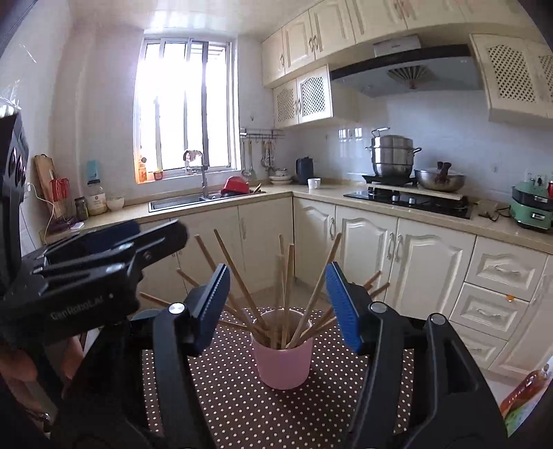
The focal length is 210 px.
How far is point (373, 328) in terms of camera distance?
67 mm

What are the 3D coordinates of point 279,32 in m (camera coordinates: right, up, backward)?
(0.004, 1.670, -1.446)

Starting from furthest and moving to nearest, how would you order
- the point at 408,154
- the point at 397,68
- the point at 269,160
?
the point at 269,160
the point at 408,154
the point at 397,68

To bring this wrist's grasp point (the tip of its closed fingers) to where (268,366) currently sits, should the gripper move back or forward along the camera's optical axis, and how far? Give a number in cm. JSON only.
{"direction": "forward", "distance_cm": 9.3}

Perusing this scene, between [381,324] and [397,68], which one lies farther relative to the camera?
[397,68]

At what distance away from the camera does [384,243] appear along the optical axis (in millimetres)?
977

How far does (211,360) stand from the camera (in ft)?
0.934

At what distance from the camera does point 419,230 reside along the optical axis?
0.800m

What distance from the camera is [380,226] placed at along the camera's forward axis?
0.982 m

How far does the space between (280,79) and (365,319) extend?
201.7 cm

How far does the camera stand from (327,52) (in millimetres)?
1132

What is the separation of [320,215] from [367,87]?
3.128 feet

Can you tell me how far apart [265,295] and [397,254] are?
99.2 centimetres

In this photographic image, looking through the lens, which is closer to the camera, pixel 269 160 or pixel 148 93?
pixel 148 93

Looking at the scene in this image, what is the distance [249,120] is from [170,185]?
92.1 cm

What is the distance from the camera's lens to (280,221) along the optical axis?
150.7cm

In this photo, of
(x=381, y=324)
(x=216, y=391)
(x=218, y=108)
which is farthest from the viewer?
(x=218, y=108)

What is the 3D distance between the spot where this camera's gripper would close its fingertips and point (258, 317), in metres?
0.162

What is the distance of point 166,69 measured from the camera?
137.2 centimetres

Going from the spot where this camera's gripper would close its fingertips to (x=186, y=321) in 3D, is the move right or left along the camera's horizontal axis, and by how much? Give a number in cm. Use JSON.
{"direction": "left", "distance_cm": 3.6}

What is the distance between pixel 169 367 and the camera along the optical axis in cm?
4.4

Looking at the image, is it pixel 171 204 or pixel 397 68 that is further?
pixel 171 204

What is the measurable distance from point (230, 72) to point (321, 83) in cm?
93.3

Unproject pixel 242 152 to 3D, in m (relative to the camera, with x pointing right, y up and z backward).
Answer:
(-0.330, 0.545, -1.861)

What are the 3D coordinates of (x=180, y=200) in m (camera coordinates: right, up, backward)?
(-0.681, 0.088, -1.374)

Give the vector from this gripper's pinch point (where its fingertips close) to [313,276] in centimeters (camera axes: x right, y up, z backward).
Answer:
(25.5, -43.3, -137.4)

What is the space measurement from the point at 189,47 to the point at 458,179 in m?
2.278
